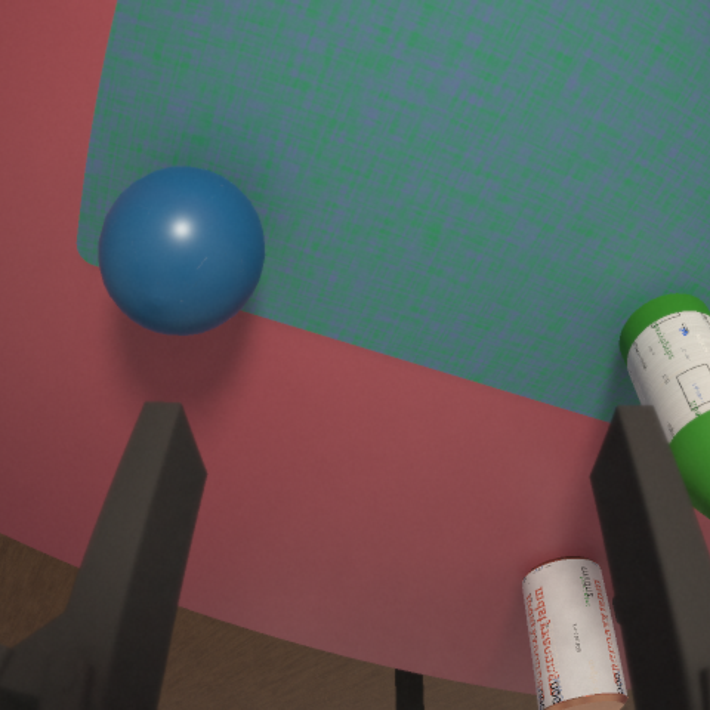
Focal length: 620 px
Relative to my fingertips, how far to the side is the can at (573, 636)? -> right 12.6 cm
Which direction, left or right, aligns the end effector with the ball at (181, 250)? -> left
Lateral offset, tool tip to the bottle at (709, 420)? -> right 12.7 cm
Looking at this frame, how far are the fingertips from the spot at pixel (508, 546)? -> 35.9 cm
